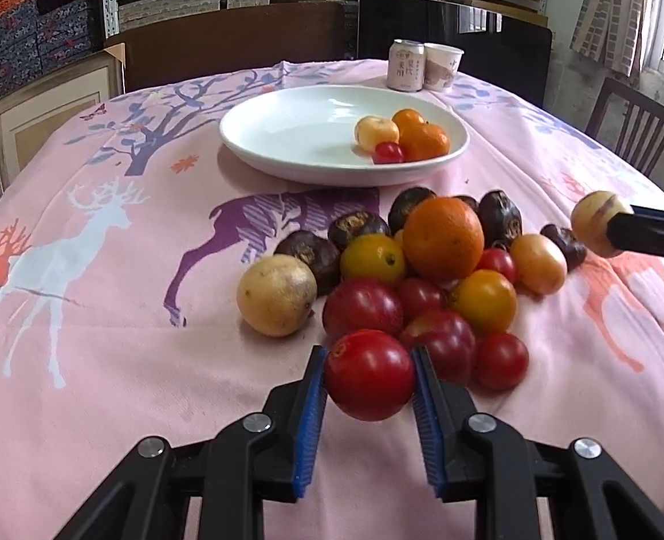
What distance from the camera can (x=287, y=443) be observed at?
0.249 feet

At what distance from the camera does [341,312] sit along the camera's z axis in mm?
162

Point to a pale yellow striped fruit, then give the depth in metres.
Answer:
(591, 226), 0.138 metres

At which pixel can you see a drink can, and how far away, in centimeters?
(406, 65), 51.7 centimeters

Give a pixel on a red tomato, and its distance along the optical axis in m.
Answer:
(369, 378), 0.099 m

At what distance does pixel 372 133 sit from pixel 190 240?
187mm

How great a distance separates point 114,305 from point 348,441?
0.17 m

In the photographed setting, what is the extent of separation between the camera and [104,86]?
3.023 feet

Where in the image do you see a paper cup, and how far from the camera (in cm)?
[443,67], 52.2 cm

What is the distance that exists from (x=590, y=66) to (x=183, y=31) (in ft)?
5.66

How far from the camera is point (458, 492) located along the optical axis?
0.06 m

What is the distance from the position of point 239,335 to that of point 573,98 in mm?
1839

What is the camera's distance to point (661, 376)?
0.14 meters

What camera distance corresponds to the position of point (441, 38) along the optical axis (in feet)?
3.67

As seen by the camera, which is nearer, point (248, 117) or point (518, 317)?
point (518, 317)

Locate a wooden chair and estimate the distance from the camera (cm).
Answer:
(643, 134), 62.6 cm

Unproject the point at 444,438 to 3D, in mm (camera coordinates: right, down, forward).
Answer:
(26, 40, 73)

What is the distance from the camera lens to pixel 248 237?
9.82 inches

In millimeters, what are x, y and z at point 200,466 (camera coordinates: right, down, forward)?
(-32, 45, 69)

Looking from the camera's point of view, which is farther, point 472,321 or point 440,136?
point 440,136

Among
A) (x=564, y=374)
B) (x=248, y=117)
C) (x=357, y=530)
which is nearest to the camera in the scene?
(x=357, y=530)

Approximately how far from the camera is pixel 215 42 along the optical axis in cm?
101.9
